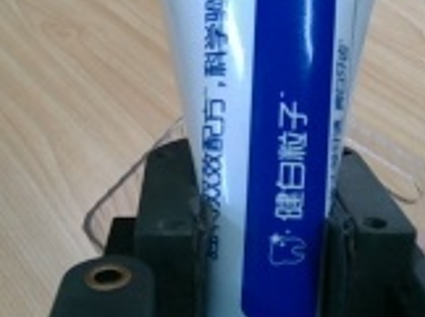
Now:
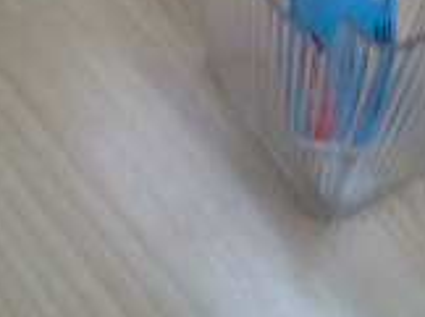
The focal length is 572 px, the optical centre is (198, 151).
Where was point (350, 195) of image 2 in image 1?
out of view
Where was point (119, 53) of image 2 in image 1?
hidden
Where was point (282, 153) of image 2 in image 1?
out of view
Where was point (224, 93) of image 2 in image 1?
out of view
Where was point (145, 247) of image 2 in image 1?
out of view
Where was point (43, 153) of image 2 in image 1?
out of view
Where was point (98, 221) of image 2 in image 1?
out of view
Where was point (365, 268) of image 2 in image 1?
out of view
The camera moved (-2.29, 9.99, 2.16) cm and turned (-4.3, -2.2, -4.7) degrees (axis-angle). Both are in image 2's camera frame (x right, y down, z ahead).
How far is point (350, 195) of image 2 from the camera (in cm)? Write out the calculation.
Match in image 1: out of view, so can't triangulate
Depth ≈ 21.1 cm
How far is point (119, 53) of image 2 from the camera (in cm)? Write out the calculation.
Match in image 1: hidden, so can't triangulate
Depth ≈ 27.6 cm
